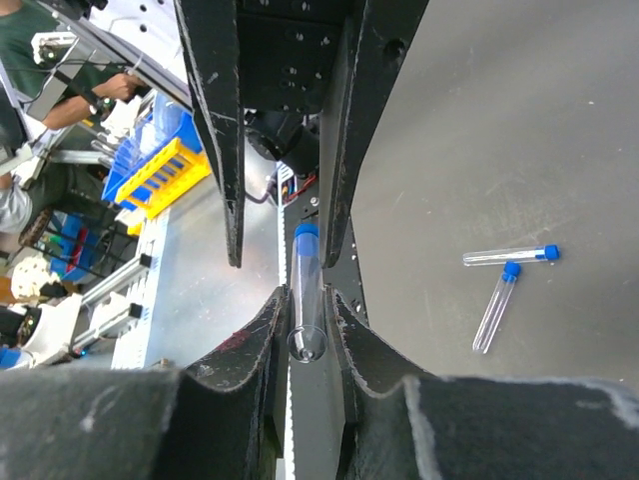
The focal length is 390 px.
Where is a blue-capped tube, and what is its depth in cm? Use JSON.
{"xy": [307, 337], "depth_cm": 11.6}
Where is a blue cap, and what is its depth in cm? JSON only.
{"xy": [305, 227], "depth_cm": 18.7}
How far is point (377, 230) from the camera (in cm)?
48.6
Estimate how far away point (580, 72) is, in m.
0.395
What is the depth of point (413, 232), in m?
0.449
